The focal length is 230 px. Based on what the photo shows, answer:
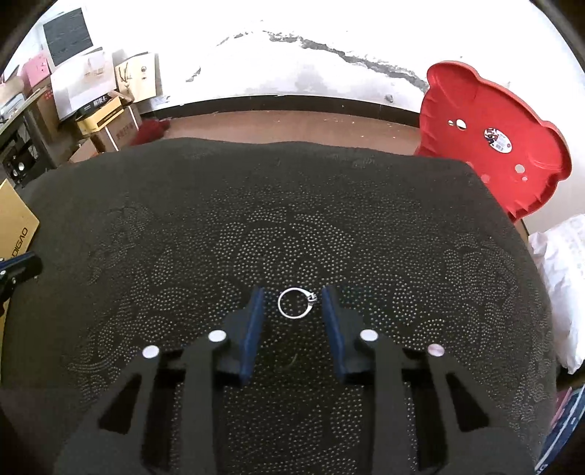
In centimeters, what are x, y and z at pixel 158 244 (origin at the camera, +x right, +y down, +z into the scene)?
(-10.4, 0.4, 15.0)

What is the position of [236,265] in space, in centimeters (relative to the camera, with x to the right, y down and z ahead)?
(-3.7, 1.7, 14.0)

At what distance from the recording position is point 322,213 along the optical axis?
16.4 cm

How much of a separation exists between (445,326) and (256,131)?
47.21 inches

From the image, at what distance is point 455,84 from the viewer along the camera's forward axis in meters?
0.24

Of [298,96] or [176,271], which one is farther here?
[298,96]

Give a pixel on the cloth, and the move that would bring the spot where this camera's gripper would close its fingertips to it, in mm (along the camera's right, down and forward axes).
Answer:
(293, 219), offset (-2, -51, 32)

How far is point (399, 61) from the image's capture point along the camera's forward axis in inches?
32.94

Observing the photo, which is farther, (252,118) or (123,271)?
(252,118)

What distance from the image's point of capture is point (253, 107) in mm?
1228

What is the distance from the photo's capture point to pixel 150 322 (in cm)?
11.6

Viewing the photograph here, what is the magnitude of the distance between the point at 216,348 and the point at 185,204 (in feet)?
0.46

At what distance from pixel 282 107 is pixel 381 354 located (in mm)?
1437

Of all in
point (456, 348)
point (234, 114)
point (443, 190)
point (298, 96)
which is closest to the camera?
point (456, 348)

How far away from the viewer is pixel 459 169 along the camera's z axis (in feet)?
0.68

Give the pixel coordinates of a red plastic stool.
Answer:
[490,139]

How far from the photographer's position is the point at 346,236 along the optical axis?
15.2 cm

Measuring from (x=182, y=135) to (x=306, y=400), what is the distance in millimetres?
1442

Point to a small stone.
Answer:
[312, 298]

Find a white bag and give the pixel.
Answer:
[563,278]

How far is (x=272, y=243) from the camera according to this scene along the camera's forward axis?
5.93 inches
